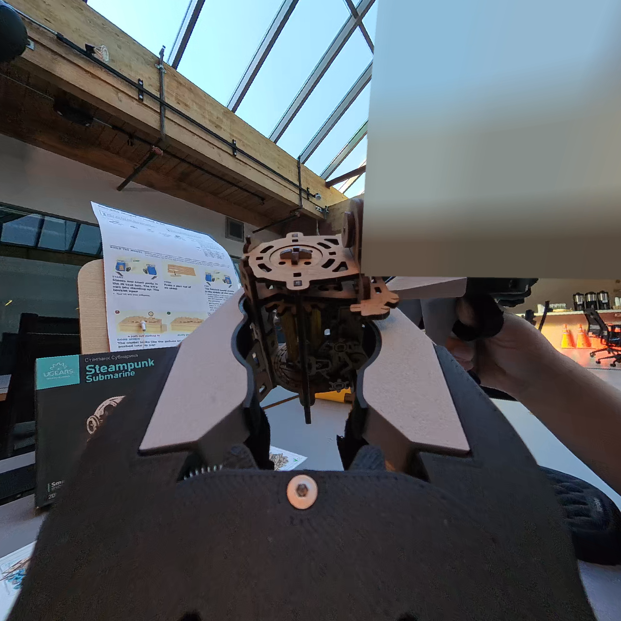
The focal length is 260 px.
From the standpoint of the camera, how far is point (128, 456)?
60 millimetres

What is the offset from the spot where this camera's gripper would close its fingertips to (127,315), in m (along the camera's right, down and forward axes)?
(-0.333, 0.024, 0.324)

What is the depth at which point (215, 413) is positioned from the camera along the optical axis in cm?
6.9

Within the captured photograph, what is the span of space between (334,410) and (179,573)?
1.982ft

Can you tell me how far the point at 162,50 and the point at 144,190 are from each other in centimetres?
173.9

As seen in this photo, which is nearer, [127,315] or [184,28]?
[127,315]

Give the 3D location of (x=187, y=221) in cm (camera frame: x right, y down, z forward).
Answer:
(-208.5, -151.9, 442.6)

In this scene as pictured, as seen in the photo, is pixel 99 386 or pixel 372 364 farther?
pixel 99 386

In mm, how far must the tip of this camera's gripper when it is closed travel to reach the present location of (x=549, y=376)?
216

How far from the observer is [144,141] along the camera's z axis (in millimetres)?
3371

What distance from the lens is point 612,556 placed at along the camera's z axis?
21.2 cm

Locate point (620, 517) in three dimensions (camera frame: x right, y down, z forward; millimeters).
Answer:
(283, 189, 238)

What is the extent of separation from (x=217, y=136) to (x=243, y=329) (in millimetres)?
4136

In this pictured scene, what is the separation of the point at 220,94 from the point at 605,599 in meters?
4.95

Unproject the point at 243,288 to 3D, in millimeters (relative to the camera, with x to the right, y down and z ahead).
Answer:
(-33, -11, 127)

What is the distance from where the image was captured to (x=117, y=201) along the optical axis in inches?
142.92

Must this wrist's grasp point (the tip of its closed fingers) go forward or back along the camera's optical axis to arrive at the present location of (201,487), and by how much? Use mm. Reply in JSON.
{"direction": "back", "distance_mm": 102}

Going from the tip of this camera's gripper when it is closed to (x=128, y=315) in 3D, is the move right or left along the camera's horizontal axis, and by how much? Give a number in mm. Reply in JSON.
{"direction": "left", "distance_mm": 333}

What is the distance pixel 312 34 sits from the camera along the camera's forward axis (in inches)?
138.51

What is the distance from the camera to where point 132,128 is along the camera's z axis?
316.0cm

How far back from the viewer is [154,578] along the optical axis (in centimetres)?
4.1

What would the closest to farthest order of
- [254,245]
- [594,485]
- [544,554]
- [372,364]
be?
[544,554]
[372,364]
[254,245]
[594,485]

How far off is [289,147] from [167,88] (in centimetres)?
223.1

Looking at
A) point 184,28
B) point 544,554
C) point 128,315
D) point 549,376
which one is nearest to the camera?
point 544,554

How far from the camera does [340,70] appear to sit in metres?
4.05

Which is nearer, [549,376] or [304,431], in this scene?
[549,376]

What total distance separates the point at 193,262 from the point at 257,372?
56.7 cm
